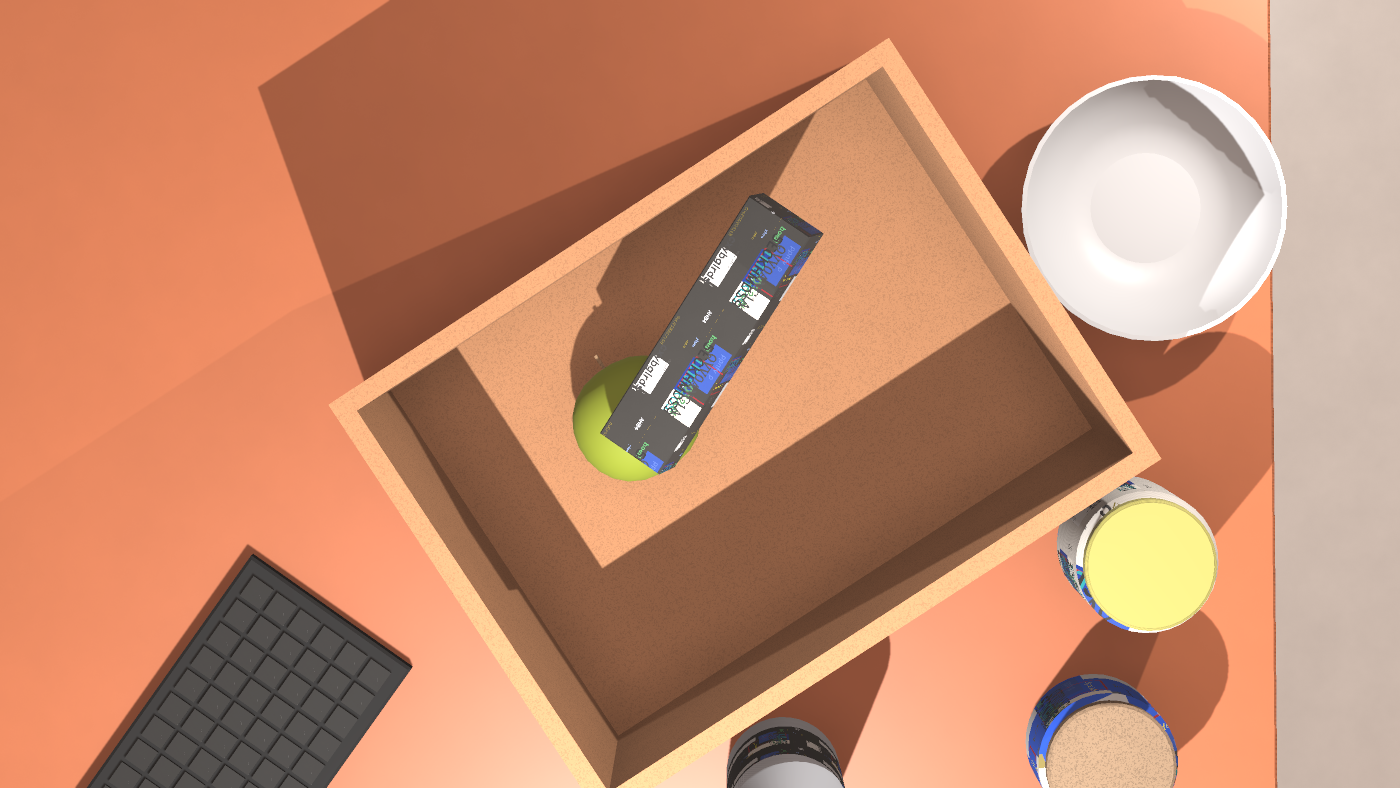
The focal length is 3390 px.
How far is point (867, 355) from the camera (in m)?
2.245
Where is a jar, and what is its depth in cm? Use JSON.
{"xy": [1140, 557], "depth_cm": 211.2}
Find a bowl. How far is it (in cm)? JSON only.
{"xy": [1154, 207], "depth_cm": 223.8}
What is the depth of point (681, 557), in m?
2.253
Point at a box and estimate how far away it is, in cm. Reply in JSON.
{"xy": [711, 332], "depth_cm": 210.4}
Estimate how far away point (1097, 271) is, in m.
2.235
